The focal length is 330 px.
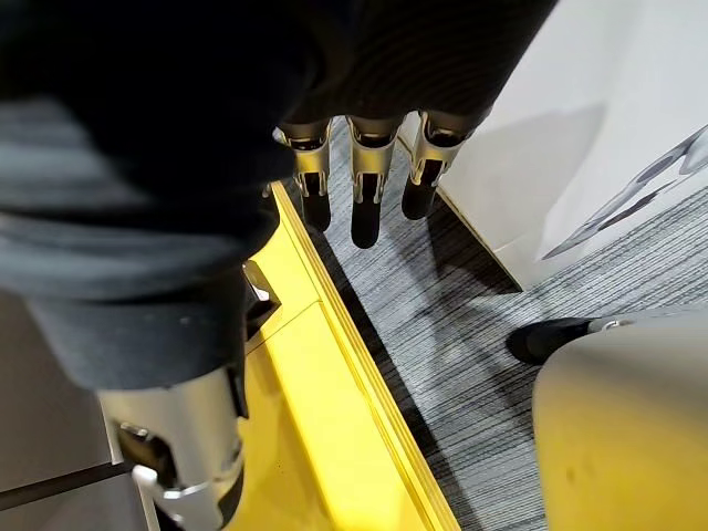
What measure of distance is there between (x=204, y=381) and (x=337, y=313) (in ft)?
1.464

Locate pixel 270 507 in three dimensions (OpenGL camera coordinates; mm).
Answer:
(-106, -337, -493)

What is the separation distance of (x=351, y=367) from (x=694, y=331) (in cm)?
37.2

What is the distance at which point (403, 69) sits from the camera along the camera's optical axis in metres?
0.071

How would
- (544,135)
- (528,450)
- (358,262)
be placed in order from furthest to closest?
(358,262), (528,450), (544,135)

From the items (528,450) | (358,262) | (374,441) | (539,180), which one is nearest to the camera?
(539,180)

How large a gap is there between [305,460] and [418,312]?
319mm

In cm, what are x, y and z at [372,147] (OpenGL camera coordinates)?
(1.2, 5.2, -13.4)

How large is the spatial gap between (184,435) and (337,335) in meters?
0.426

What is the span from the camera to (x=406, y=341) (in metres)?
0.647

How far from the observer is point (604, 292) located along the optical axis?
1.593 feet

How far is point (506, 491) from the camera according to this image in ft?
1.794

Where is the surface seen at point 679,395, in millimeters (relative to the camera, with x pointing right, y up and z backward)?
(136, -47, -133)

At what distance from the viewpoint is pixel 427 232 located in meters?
0.641

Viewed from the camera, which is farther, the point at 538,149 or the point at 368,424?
the point at 368,424

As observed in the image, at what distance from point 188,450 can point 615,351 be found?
0.679 ft

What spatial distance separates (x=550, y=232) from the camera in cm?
30.4

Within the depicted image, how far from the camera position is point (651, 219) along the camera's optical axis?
46.4cm

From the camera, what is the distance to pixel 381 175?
155mm

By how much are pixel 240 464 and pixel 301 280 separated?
16.95 inches

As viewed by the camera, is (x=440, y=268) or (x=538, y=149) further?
(x=440, y=268)

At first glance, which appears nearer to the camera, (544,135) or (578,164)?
(544,135)

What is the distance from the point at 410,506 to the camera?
1.346ft
